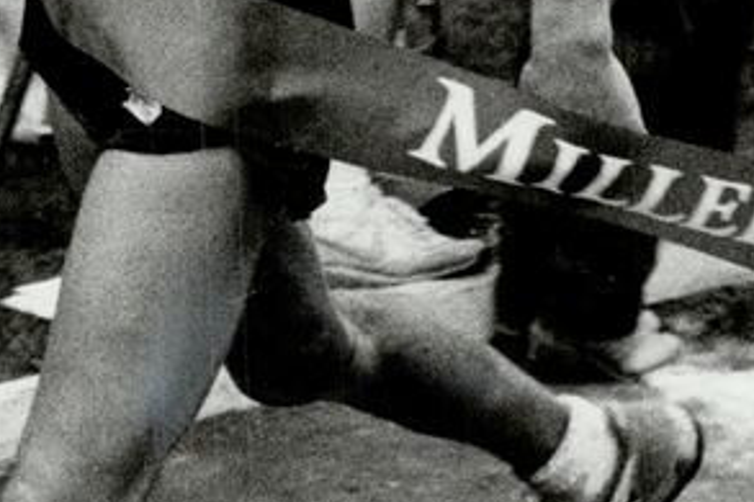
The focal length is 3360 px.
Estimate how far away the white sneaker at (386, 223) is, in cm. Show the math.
Edges: (326, 178), (480, 270)
True size across the line of sight ~ 31.8 cm
Size in pixels = sqrt((480 - 326)**2 + (270 - 178)**2) = 179 px
Depth = focal length * true size / size in pixels = 3360 * 31.8 / 179 = 596.9 cm
